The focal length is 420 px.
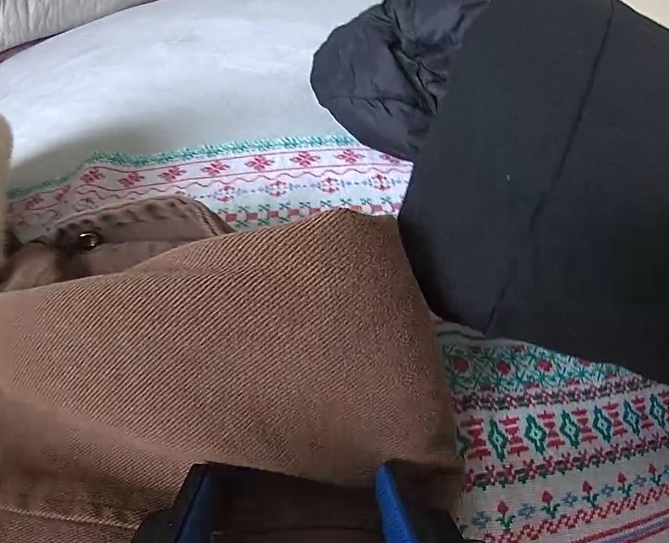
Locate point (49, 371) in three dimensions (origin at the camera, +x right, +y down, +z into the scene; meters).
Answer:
(-0.077, 0.024, 0.095)

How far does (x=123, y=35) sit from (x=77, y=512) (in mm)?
870

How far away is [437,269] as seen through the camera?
13.4cm

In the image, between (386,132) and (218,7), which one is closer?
(386,132)

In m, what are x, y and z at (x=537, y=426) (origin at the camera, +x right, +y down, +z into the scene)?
(0.078, 0.054, 0.139)

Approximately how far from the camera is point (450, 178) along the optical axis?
136 millimetres

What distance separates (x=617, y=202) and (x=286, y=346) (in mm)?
108

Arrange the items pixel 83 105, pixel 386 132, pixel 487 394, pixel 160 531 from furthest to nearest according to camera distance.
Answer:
1. pixel 83 105
2. pixel 386 132
3. pixel 487 394
4. pixel 160 531

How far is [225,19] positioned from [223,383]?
762 mm

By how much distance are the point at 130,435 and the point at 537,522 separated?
13.1 cm

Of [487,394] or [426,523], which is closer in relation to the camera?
[426,523]

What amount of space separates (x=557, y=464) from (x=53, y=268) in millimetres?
223

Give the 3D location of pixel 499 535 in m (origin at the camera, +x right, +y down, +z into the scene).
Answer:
(0.056, 0.081, 0.110)

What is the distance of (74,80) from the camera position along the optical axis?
0.491 m

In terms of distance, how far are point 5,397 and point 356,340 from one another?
105mm

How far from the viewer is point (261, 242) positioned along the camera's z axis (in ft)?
0.344

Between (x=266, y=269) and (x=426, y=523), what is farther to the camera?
(x=266, y=269)

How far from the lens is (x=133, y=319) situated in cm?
9.8

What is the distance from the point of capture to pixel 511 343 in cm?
16.9

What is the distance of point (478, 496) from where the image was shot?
119mm

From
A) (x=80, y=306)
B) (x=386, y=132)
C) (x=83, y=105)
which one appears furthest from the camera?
(x=83, y=105)

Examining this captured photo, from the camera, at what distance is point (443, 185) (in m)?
0.136

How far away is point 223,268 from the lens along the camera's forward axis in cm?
10.2
